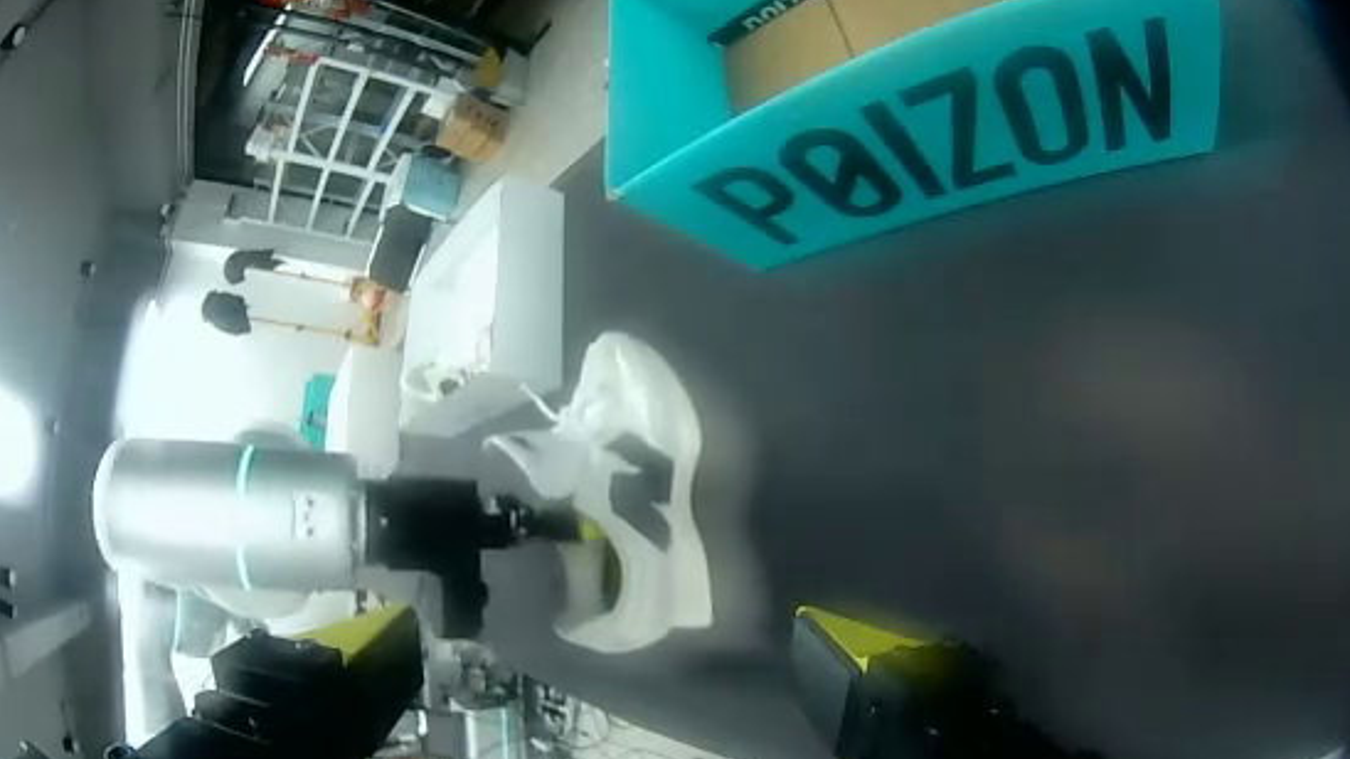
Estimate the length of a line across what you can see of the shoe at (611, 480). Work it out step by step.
Real span ≈ 22.9 cm
Opposite edges: (577, 385), (667, 631)
Span in the image = sqrt((667 - 577)^2 + (631 - 385)^2) = 262 px
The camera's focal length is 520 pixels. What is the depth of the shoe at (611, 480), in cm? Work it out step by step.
Depth = focal length * real span / span in the image = 520 * 22.9 / 262 = 45.5 cm
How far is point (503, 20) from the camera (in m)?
3.54
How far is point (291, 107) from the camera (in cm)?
300.1
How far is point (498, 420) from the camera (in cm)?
75.1
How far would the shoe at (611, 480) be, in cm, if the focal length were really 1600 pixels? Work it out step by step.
Depth = focal length * real span / span in the image = 1600 * 22.9 / 262 = 139.8 cm
